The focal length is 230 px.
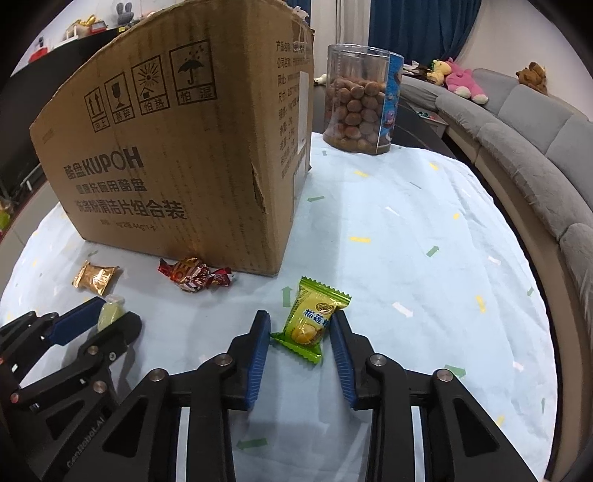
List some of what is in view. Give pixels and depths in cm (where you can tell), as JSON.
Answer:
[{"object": "tall open box", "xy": [177, 148], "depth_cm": 7.8}, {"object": "green-and-yellow candy packet", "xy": [310, 321], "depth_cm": 11.6}, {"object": "grey sofa", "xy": [526, 148]}]

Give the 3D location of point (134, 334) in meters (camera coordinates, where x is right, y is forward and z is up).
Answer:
(-0.106, 0.112, -0.051)

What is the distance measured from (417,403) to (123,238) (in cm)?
21.4

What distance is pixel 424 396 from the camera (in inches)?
2.45

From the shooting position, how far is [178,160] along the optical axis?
3.26 inches

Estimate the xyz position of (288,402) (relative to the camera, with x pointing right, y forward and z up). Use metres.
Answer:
(-0.006, 0.098, -0.074)

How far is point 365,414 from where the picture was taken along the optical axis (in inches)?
3.60

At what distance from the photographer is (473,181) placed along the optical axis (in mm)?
233

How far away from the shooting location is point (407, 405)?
5.3 centimetres

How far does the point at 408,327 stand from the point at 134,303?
18.5cm

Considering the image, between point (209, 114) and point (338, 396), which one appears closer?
point (209, 114)

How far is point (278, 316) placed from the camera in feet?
0.424

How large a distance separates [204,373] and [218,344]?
0.054 meters

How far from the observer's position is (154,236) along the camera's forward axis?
0.432 ft

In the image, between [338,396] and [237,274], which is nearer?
[338,396]

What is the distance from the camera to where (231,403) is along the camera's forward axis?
6.1 centimetres

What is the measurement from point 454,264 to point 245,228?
154mm

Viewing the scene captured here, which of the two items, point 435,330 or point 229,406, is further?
point 435,330
